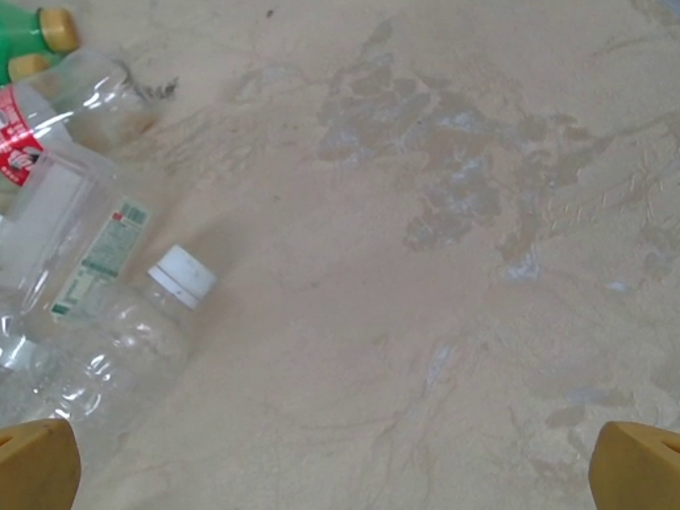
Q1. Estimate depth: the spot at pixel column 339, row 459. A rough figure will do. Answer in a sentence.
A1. The spot at pixel column 339, row 459 sits 26 centimeters from the camera.

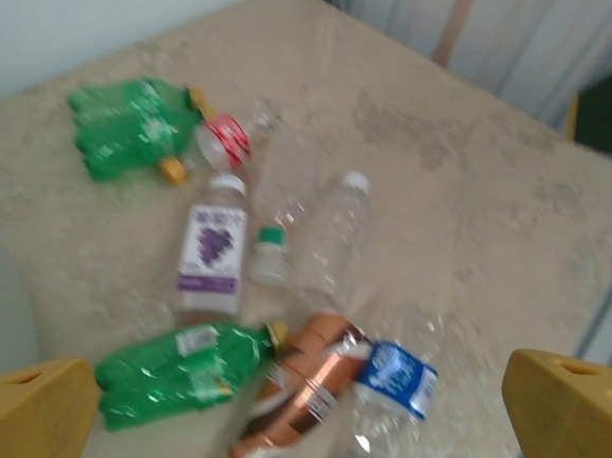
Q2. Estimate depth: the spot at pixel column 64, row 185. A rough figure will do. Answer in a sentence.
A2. The spot at pixel column 64, row 185 sits 46 centimeters from the camera.

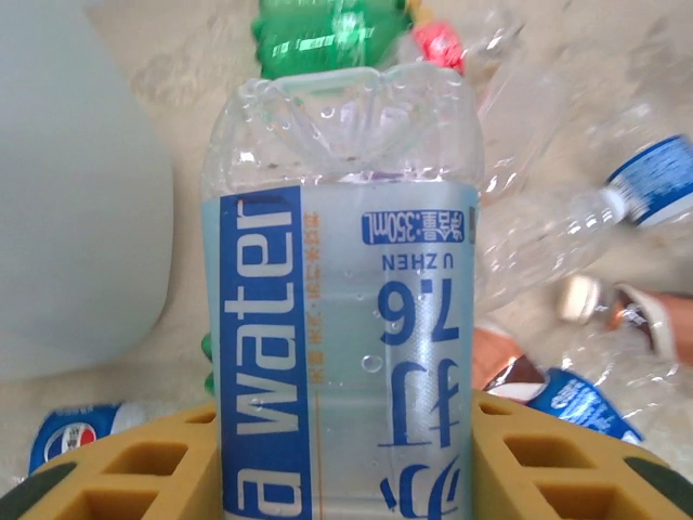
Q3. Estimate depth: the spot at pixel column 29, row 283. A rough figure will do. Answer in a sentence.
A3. The spot at pixel column 29, row 283 sits 20 centimeters from the camera.

